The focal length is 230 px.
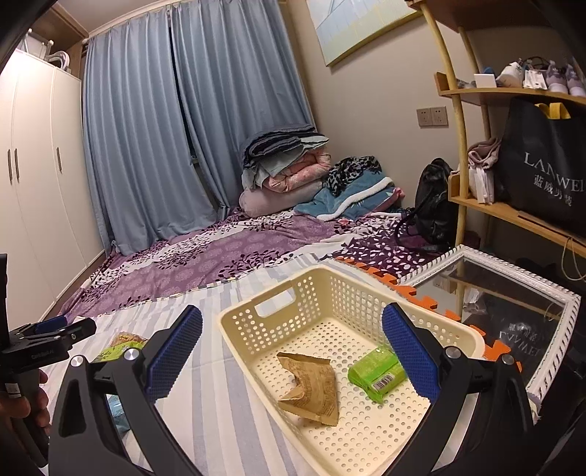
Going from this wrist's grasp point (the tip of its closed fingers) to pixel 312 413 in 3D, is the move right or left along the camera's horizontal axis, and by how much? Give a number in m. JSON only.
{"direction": "right", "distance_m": 0.022}

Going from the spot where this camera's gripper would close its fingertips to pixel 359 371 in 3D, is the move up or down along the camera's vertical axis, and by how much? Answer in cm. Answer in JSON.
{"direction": "down", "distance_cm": 12.9}

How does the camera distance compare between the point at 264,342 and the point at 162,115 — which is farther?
the point at 162,115

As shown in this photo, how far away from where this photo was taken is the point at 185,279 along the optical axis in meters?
0.875

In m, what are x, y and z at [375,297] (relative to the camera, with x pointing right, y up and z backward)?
(0.109, -0.073, -0.274)

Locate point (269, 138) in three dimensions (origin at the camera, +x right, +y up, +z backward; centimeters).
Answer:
(-13.7, 61.4, -124.7)

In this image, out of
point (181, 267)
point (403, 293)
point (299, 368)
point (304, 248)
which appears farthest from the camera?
point (181, 267)

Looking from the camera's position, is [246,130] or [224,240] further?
[246,130]

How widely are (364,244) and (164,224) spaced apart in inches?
55.17

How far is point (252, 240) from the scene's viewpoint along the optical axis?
3.717 feet

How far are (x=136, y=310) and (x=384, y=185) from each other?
1333 mm

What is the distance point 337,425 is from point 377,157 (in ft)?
4.342

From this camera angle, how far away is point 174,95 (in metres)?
1.176

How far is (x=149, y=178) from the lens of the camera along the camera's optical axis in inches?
52.82

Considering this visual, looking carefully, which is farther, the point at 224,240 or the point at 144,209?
the point at 144,209

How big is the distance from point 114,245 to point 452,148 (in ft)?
7.105

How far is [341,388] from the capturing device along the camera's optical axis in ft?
0.820

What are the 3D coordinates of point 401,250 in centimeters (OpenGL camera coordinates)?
(38.9, -3.5, -74.0)

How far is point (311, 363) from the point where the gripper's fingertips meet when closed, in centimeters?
18.1

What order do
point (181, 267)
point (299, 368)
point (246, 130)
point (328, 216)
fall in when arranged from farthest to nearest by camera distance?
point (246, 130), point (328, 216), point (181, 267), point (299, 368)

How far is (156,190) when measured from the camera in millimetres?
1388

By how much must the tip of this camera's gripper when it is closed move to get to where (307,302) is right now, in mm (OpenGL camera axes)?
(25, -68, -242)

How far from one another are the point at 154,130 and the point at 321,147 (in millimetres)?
1187

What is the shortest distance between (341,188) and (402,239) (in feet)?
1.742

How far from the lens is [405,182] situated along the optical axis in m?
1.067

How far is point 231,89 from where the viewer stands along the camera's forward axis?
140.3 centimetres

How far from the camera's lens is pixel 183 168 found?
139.6cm
